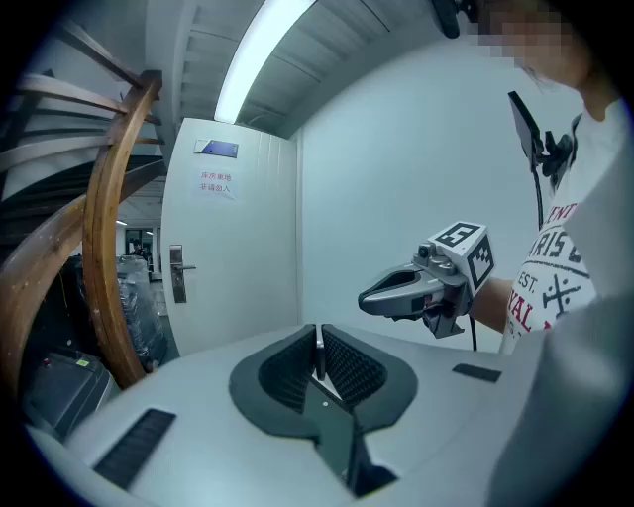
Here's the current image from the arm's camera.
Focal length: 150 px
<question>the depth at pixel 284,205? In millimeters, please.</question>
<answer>1087 mm</answer>
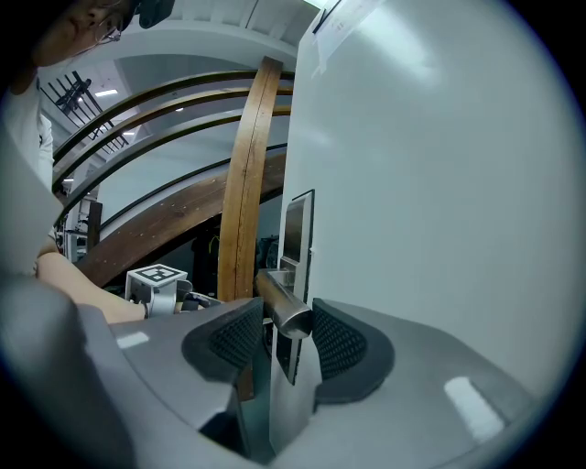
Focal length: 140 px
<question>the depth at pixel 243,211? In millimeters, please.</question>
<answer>573 mm</answer>
